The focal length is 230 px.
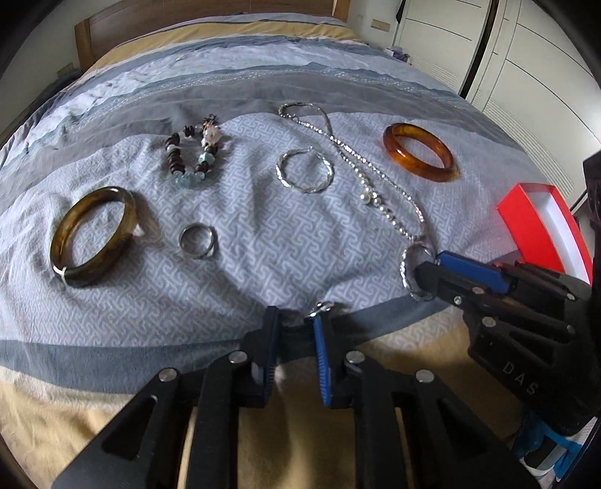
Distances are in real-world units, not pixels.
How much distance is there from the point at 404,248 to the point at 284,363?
0.295ft

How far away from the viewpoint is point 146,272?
9.8cm

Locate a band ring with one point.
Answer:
(197, 253)

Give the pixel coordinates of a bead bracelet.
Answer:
[195, 154]

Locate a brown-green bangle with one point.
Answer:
[89,269]

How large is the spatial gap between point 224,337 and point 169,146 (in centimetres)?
14.9

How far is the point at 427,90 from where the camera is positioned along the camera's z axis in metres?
0.375

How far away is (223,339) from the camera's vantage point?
3.51 inches

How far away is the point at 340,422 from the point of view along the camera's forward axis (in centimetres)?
7.8

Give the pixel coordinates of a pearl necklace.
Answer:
[370,198]

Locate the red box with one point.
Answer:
(525, 221)

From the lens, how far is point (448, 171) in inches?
6.41

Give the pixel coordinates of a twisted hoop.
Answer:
(303, 189)

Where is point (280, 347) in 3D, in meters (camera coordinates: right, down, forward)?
(-0.007, 0.040, 0.092)

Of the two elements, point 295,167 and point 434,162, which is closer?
point 295,167

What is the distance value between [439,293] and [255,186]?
0.126 metres

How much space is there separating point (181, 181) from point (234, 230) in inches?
2.23

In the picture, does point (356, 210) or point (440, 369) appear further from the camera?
point (356, 210)

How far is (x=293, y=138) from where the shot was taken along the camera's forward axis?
6.51 inches

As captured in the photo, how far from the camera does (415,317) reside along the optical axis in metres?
0.104

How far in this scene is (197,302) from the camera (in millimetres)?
95

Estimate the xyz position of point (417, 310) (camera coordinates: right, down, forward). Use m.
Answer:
(0.062, 0.030, 0.106)

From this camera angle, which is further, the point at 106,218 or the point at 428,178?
the point at 428,178
